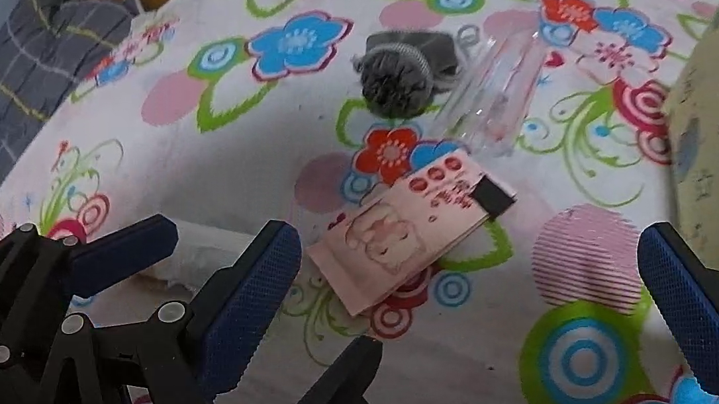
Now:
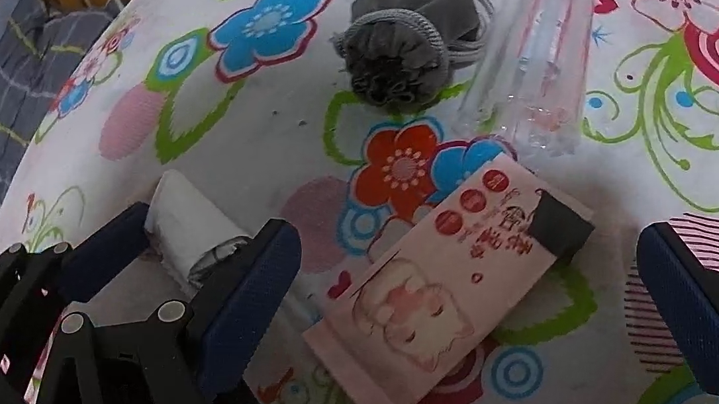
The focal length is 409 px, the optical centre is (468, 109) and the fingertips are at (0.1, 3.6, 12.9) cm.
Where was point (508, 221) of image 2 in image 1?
[458, 188]
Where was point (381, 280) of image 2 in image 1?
[368, 215]
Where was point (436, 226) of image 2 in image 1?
[409, 186]
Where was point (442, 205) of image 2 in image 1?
[415, 174]
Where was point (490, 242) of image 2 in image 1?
[444, 199]
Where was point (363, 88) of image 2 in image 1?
[371, 94]
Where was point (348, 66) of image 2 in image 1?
[362, 79]
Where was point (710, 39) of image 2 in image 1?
[633, 92]
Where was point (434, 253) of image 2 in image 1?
[406, 201]
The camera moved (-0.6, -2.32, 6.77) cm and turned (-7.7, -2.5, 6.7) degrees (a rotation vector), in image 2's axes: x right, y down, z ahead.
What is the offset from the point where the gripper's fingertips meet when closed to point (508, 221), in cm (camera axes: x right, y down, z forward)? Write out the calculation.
Match in image 1: (458, 188)
Lens distortion: small
Corrected for the turn = (458, 188) rotated by (7.7, 2.5, -6.7) degrees = (482, 132)
Shift in y = 132 − 221 = -89 px
Pixels from centre = 132 − 109 = 23 px
Depth = (focal length × move down − pixels from centre × move ahead) ÷ shift = (409 × (-2.32) − 23 × 6.77) ÷ (-89) = (-948.88 − 155.71) ÷ (-89) = -1104.59 ÷ (-89) = 12.4 cm
Right of the camera = (x − centre x) × depth ÷ focal length = (508 − 468) × 12.4 ÷ 409 = 1.2 cm
Down from the camera = (y − centre y) × depth ÷ focal length = (221 − 109) × 12.4 ÷ 409 = 3.4 cm
Offset = (right, down, depth) − fingertips = (1.2, 3.4, 12.4) − (0.1, 3.6, 12.9) = (1.1, -0.2, -0.5) cm
Between the fingers? yes
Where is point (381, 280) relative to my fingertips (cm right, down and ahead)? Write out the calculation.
Match in image 1: (368, 215)
Lens distortion: significant, but it mostly cancels in the depth
Corrected for the turn = (368, 215) rotated by (7.7, 2.5, -6.7) degrees = (398, 167)
Shift in y = 167 − 280 = -113 px
Pixels from centre = 167 − 109 = 58 px
Depth = (focal length × move down − pixels from centre × move ahead) ÷ shift = (409 × (-2.32) − 58 × 6.77) ÷ (-113) = (-948.88 − 392.66) ÷ (-113) = -1341.54 ÷ (-113) = 11.9 cm
Right of the camera ≈ -2.8 cm
Down from the camera ≈ 5.4 cm
Offset = (right, down, depth) − fingertips = (-2.8, 5.4, 11.9) − (0.1, 3.6, 12.9) = (-2.9, 1.8, -1.0) cm
Between the fingers? maybe
